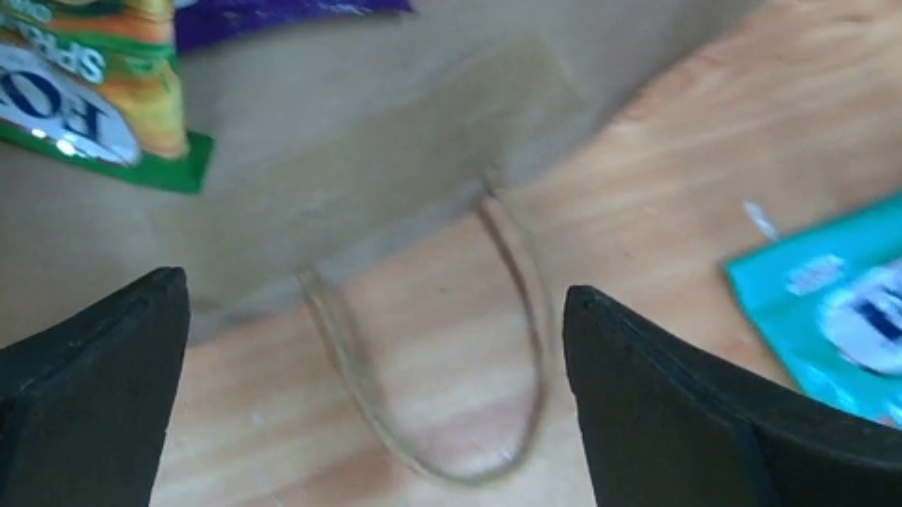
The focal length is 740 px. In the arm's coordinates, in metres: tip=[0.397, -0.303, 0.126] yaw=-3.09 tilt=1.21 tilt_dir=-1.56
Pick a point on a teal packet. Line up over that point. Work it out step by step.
Teal packet: at (857, 297)
Spot straight below the gripper: (341, 359)
Error right in the picture: about 0.185 m
Error up in the picture: about 0.028 m
Picture right, in the arm's axes = (cos(yaw), sin(yaw)) = (cos(-3.09), sin(-3.09)) = (-0.999, -0.052)
Picture up, in the arm's axes = (-sin(yaw), cos(yaw)) = (0.052, -0.999)
Move = error right * picture right + error up * picture up = 0.185 * (-0.999, -0.052) + 0.028 * (0.052, -0.999) = (-0.183, -0.038) m
Target = tip + move = (0.397, -0.303) + (-0.183, -0.038) = (0.214, -0.341) m
Length of the move = sqrt((-0.183)^2 + (-0.038)^2) = 0.187 m
Lined up to begin with (within 0.02 m)? 0.187 >= 0.02, so no
